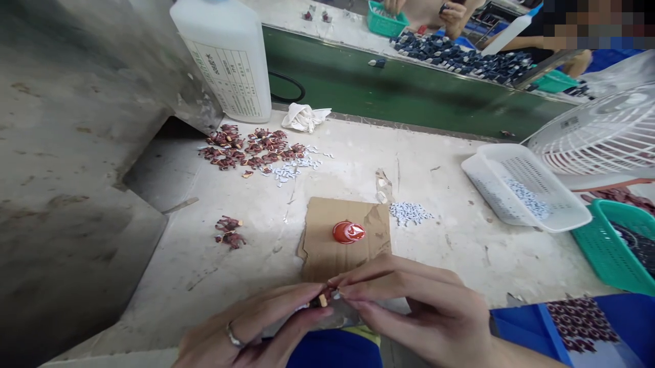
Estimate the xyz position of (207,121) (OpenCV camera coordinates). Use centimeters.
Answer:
(-16.6, -11.9, 22.5)

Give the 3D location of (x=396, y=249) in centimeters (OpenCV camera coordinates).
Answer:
(10.6, 12.5, 23.2)

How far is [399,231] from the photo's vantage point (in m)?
0.246

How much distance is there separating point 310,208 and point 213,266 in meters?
0.139

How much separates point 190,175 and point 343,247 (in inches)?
9.62

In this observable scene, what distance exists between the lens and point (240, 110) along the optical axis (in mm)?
240

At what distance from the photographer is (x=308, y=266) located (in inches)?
7.69

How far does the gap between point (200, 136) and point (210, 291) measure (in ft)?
0.870

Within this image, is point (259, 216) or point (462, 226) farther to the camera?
point (462, 226)

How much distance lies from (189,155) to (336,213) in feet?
0.789

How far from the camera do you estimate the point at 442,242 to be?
0.821 ft

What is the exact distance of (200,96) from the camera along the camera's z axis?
7.78 inches

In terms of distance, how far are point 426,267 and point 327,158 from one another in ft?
0.736

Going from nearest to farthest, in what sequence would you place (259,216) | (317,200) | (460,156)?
1. (259,216)
2. (317,200)
3. (460,156)

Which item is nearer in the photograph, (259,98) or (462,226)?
(259,98)

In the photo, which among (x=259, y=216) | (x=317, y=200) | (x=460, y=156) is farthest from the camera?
(x=460, y=156)

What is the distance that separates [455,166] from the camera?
0.343 metres

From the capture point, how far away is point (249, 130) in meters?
0.262

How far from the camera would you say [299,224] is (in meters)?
0.218

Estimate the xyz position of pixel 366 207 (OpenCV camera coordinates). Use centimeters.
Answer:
(6.7, 4.6, 24.9)

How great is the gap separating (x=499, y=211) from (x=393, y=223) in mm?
226

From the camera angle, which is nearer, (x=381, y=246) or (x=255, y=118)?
(x=381, y=246)

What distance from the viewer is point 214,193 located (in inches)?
8.43
